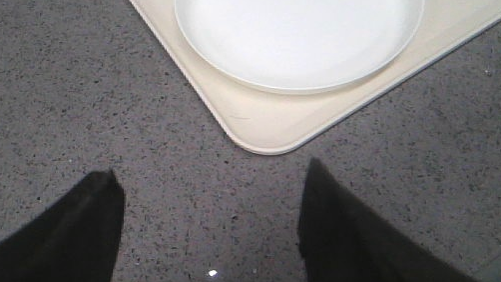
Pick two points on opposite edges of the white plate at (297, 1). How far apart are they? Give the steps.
True span ≈ 18.2 cm
Edge pixels: (175, 1), (423, 1)
Span in pixels = 423 − 175 = 248 px
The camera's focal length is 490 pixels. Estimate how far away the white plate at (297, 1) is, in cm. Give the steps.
Depth = focal length × true span / span in pixels = 490 × 18.2 / 248 = 36.0 cm
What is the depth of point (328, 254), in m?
0.103
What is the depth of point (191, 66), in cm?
35.9
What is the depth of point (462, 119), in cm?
31.7
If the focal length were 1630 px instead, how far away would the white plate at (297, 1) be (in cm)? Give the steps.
Depth = focal length × true span / span in pixels = 1630 × 18.2 / 248 = 119.6 cm
